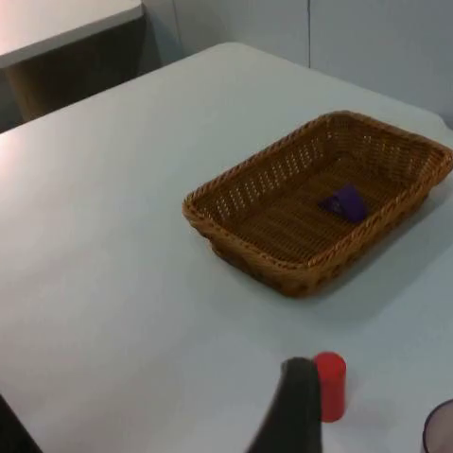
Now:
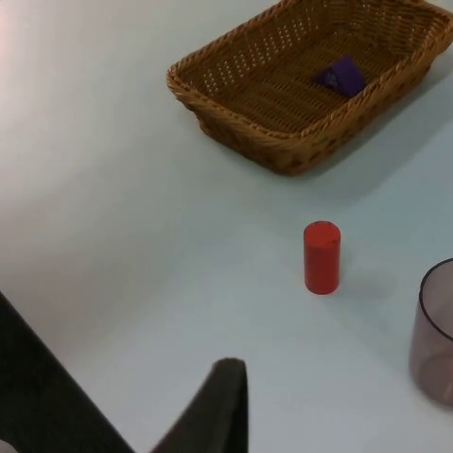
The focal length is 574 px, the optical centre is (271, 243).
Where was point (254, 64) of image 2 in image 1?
[264, 190]
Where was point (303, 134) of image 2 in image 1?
[309, 264]
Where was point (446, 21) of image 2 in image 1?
[442, 155]
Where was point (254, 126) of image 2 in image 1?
[264, 255]
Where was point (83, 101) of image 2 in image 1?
[103, 223]
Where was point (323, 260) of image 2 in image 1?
[329, 392]
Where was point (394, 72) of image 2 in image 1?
[394, 204]
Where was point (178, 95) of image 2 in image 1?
[192, 223]
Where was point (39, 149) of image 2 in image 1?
[59, 271]
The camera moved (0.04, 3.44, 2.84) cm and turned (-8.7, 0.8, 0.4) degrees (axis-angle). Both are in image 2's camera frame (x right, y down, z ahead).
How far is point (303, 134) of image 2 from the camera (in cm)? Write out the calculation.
Match in image 1: (309, 264)
Lens distortion: small
With the camera's turn undone = (309, 264) rotated by (8.7, -0.8, -0.4) degrees = (301, 176)
Parallax in y = 176 - 134 = 42 px
Pixels from centre = 176 - 243 = -67 px
Depth = (focal length · move down - pixels from centre · move ahead) / parallax = (574 · 3.44 - (-67) · 2.84) / 42 = (1974.56 - (-190.28)) / 42 = 2164.84 / 42 = 51.5 cm
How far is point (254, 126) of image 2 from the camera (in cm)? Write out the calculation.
Match in image 1: (264, 255)
Lens distortion: small
With the camera's turn undone = (264, 255) rotated by (8.7, -0.8, -0.4) degrees = (256, 167)
Parallax in y = 167 - 126 = 41 px
Pixels from centre = 167 - 243 = -76 px
Depth = (focal length · move down - pixels from centre · move ahead) / parallax = (574 · 3.44 - (-76) · 2.84) / 41 = (1974.56 - (-215.84)) / 41 = 2190.4 / 41 = 53.4 cm
